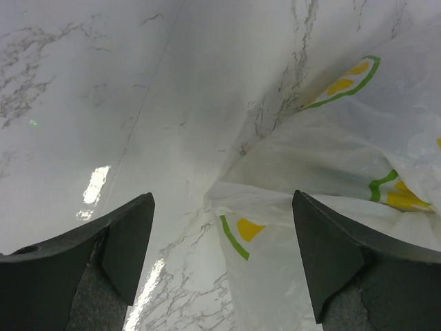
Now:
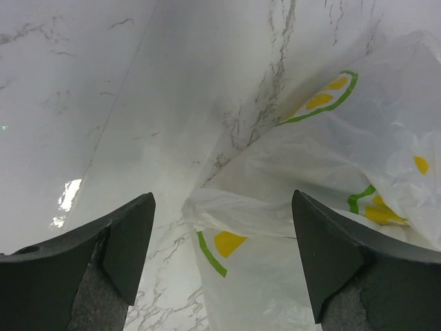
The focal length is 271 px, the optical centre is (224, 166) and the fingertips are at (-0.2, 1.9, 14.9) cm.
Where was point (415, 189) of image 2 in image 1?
[437, 171]
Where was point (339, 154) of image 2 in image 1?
[359, 137]
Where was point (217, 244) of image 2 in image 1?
[239, 229]
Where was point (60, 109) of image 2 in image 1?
[97, 101]
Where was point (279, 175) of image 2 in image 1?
[299, 159]
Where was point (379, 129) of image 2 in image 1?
[401, 111]
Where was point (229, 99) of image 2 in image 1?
[252, 89]
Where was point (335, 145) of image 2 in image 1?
[356, 128]
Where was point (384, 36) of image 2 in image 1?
[410, 19]
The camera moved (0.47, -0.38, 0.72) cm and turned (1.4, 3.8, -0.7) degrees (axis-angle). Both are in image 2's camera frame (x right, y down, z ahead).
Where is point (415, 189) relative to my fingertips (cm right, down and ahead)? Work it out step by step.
Same point in image 1: (437, 171)
Lens distortion: small
Corrected for the turn = (437, 171) rotated by (-1.4, -3.8, 0.7) degrees = (409, 180)
Disparity in y = 180 - 189 = -9 px, too small to triangulate
Depth by eye ≈ 14.5 cm
Right of the camera ≈ 10.4 cm
Down from the camera ≈ 1.2 cm
Offset = (right, down, depth) - fingertips = (10.4, 1.2, 14.5) - (-0.2, 1.9, 14.9) = (10.6, -0.7, -0.4) cm
If I closed now, would that point be between the fingertips? no
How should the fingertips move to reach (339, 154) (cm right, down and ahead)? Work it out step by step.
Same point in image 1: (359, 137)
Lens distortion: small
Corrected for the turn = (359, 137) rotated by (-1.4, -3.8, 0.7) degrees = (337, 146)
Disparity in y = 146 - 154 = -8 px, too small to triangulate
Depth by eye ≈ 15.8 cm
Right of the camera = (x - centre x) * depth / focal length = (339 - 224) * 15.8 / 271 = 6.7 cm
Down from the camera = (y - centre y) * depth / focal length = (154 - 166) * 15.8 / 271 = -0.7 cm
Offset = (right, down, depth) - fingertips = (6.7, -0.7, 15.8) - (-0.2, 1.9, 14.9) = (6.9, -2.6, 0.9) cm
If I closed now, would that point be between the fingertips? no
